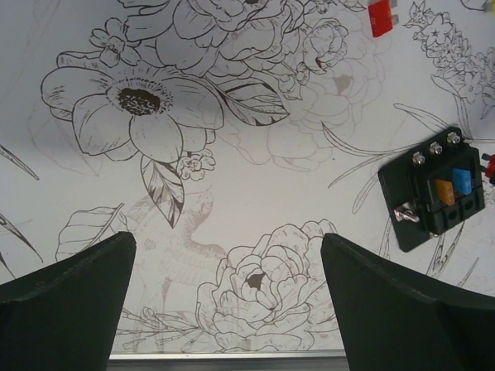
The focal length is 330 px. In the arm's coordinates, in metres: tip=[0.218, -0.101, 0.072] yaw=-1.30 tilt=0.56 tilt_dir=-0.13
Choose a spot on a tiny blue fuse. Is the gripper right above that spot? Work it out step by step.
Tiny blue fuse: at (460, 175)
Spot straight below the gripper: (195, 190)
Error right in the picture ≈ 0.191 m
Error up in the picture ≈ 0.003 m
Picture right, in the arm's axes = (cos(yaw), sin(yaw)) = (cos(-1.30), sin(-1.30)) = (0.267, -0.964)
Picture up, in the arm's axes = (-sin(yaw), cos(yaw)) = (0.964, 0.267)
Move = error right × picture right + error up × picture up = 0.191 × (0.267, -0.964) + 0.003 × (0.964, 0.267) = (0.054, -0.183) m
New position = tip + move = (0.218, -0.101) + (0.054, -0.183) = (0.272, -0.284) m
Distance to move = √(0.054² + (-0.183)²) = 0.191 m
Lined up (within 0.02 m)? 0.191 ≥ 0.02, so no
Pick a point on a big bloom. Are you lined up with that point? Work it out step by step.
Big bloom: at (126, 111)
Spot straight below the gripper: (195, 190)
Error right in the picture ≈ -0.039 m
Error up in the picture ≈ 0.051 m
Picture right, in the arm's axes = (cos(yaw), sin(yaw)) = (cos(-1.30), sin(-1.30)) = (0.267, -0.964)
Picture up, in the arm's axes = (-sin(yaw), cos(yaw)) = (0.964, 0.267)
Move = error right × picture right + error up × picture up = -0.039 × (0.267, -0.964) + 0.051 × (0.964, 0.267) = (0.039, 0.051) m
New position = tip + move = (0.218, -0.101) + (0.039, 0.051) = (0.257, -0.050) m
Distance to move = √(0.039² + 0.051²) = 0.064 m
Lined up (within 0.02 m)? 0.064 ≥ 0.02, so no
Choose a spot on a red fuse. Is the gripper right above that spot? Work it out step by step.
Red fuse: at (383, 21)
Spot straight below the gripper: (195, 190)
Error right in the picture ≈ 0.121 m
Error up in the picture ≈ 0.103 m
Picture right, in the arm's axes = (cos(yaw), sin(yaw)) = (cos(-1.30), sin(-1.30)) = (0.267, -0.964)
Picture up, in the arm's axes = (-sin(yaw), cos(yaw)) = (0.964, 0.267)
Move = error right × picture right + error up × picture up = 0.121 × (0.267, -0.964) + 0.103 × (0.964, 0.267) = (0.132, -0.089) m
New position = tip + move = (0.218, -0.101) + (0.132, -0.089) = (0.350, -0.190) m
Distance to move = √(0.132² + (-0.089)²) = 0.159 m
Lined up (within 0.02 m)? 0.159 ≥ 0.02, so no
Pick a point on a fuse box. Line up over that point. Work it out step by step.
Fuse box: at (431, 185)
Spot straight below the gripper: (195, 190)
Error right in the picture ≈ 0.174 m
Error up in the picture ≈ -0.005 m
Picture right, in the arm's axes = (cos(yaw), sin(yaw)) = (cos(-1.30), sin(-1.30)) = (0.267, -0.964)
Picture up, in the arm's axes = (-sin(yaw), cos(yaw)) = (0.964, 0.267)
Move = error right × picture right + error up × picture up = 0.174 × (0.267, -0.964) + (-0.005) × (0.964, 0.267) = (0.042, -0.169) m
New position = tip + move = (0.218, -0.101) + (0.042, -0.169) = (0.260, -0.270) m
Distance to move = √(0.042² + (-0.169)²) = 0.174 m
Already lined up (within 0.02 m)? 0.174 ≥ 0.02, so no
